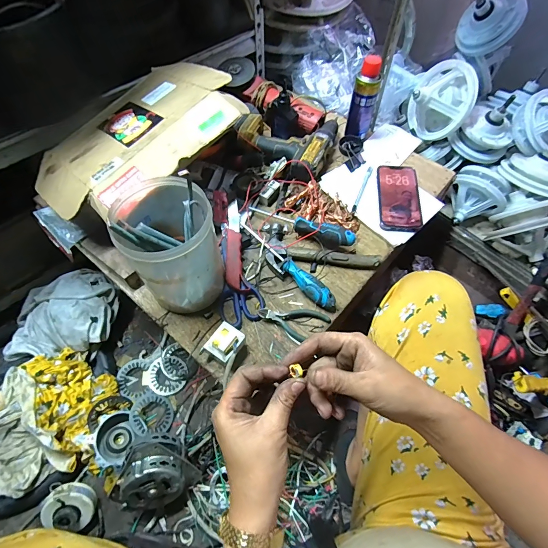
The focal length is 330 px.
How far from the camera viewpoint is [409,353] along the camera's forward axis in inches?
18.08

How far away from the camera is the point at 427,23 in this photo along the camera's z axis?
3.821 ft

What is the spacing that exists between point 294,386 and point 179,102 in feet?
1.669

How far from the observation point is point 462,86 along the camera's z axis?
2.439 feet

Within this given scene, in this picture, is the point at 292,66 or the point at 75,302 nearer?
the point at 75,302

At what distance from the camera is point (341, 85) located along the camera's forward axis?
2.889ft

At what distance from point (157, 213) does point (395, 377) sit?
415 millimetres

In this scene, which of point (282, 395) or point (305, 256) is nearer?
point (282, 395)

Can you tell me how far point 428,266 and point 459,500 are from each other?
518 mm

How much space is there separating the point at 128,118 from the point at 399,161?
0.560 metres

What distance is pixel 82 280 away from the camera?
85.3 centimetres

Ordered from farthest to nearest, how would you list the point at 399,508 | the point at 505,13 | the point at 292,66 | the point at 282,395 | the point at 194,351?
1. the point at 292,66
2. the point at 505,13
3. the point at 194,351
4. the point at 399,508
5. the point at 282,395

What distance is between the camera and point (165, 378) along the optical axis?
0.817 metres

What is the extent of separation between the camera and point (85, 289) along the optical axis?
822 millimetres

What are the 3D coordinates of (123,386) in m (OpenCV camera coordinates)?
(-0.361, 0.270, 0.799)

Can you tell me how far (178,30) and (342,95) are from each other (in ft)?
1.415

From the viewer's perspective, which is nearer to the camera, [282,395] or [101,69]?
[282,395]

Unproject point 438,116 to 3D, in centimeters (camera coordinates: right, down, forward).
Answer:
(38.6, -37.0, 78.0)

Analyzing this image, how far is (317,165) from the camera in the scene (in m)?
0.675

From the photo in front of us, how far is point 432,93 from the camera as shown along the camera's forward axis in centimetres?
75.3

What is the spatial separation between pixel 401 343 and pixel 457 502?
19.4 centimetres

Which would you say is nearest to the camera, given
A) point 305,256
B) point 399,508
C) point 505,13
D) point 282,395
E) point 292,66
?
point 282,395

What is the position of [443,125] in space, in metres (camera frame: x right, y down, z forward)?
(0.403, -0.352, 0.791)
